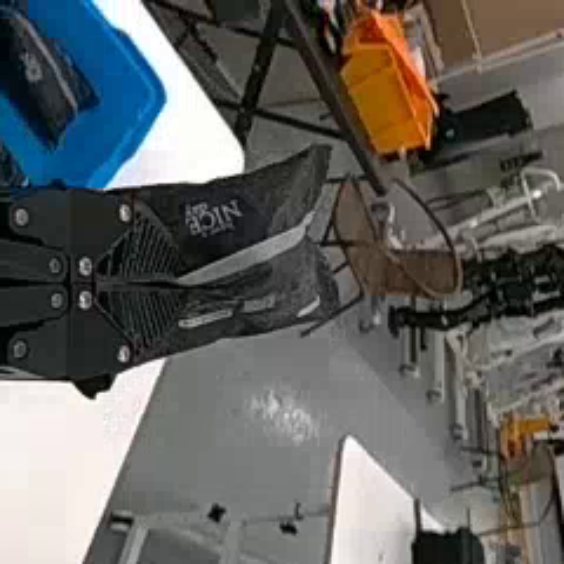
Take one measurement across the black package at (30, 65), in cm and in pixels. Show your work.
Physical span ~ 6.0 cm
Opposite edges: (2, 88), (57, 44)
Span in the image = sqrt((57 - 2)**2 + (88 - 44)**2) = 70 px
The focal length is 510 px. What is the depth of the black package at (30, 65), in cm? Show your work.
Depth = focal length * physical span / span in the image = 510 * 6.0 / 70 = 43.7 cm
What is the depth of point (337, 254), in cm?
291.2
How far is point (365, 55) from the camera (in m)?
1.278
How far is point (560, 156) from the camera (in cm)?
475.3
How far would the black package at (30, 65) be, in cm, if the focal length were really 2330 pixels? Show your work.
Depth = focal length * physical span / span in the image = 2330 * 6.0 / 70 = 199.7 cm
